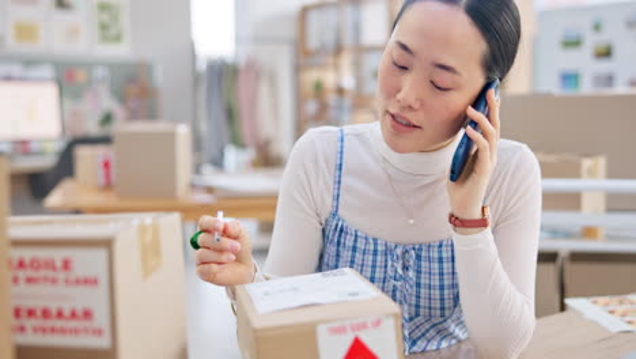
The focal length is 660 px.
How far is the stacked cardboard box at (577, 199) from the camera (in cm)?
194.6
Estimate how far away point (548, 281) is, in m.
1.67
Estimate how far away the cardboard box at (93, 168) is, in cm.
358.6
